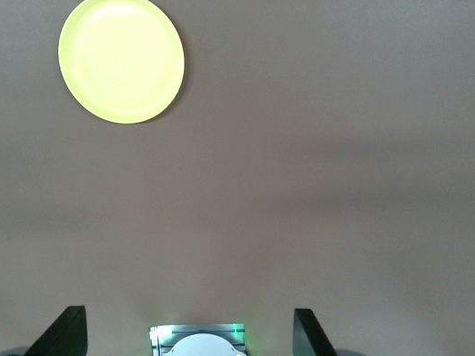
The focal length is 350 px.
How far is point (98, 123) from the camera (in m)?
0.569
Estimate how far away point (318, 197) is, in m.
0.623
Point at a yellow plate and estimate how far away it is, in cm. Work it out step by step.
Pixel: (120, 46)
Opposite edges: (74, 10), (168, 104)
Span in pixels = √((168 − 74)² + (104 − 10)²) = 133 px
Physical span ≈ 18.6 cm
Distance = focal length × physical span / span in pixels = 350 × 18.6 / 133 = 48.9 cm
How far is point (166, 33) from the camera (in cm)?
51.7
